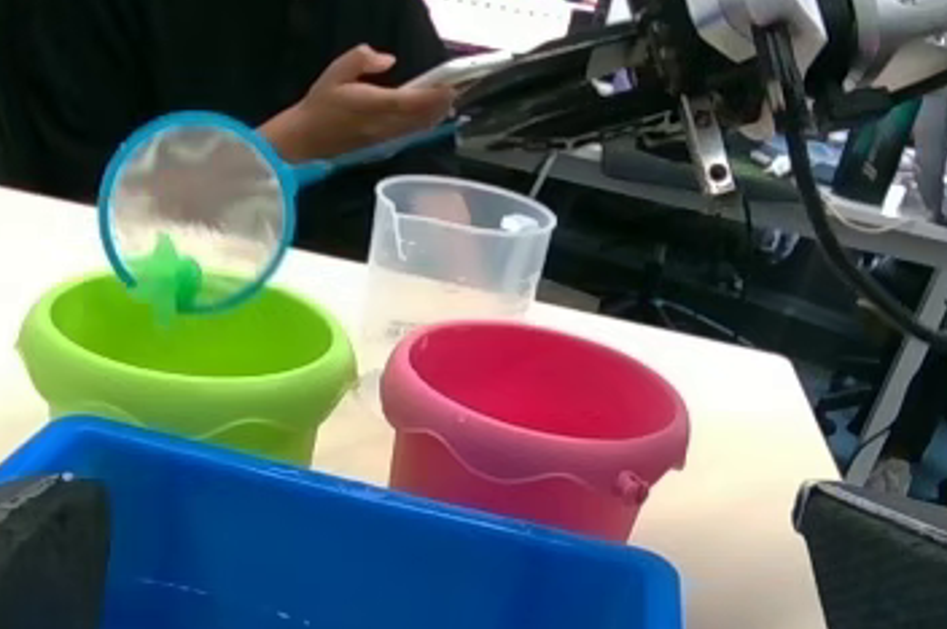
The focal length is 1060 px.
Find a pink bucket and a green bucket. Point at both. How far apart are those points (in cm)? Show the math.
Pink bucket: pixel (544, 388), depth ≈ 40.0 cm
Green bucket: pixel (138, 380), depth ≈ 33.5 cm
Offset across the image ≈ 13.6 cm
Depth offset = 40.0 - 33.5 = 6.5 cm
Straight-line distance = √(offset across the image² + depth offset²) = √(13.6² + 6.5²) = 15.1 cm
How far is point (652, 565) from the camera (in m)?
0.304
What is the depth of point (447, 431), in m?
0.347
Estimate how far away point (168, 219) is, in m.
0.397
